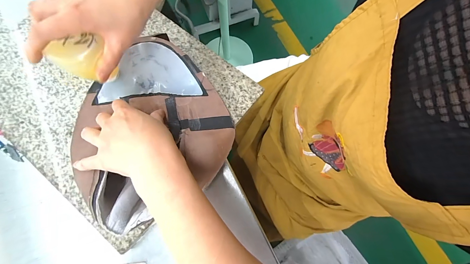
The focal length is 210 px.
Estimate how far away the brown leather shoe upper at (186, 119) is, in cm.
26.2
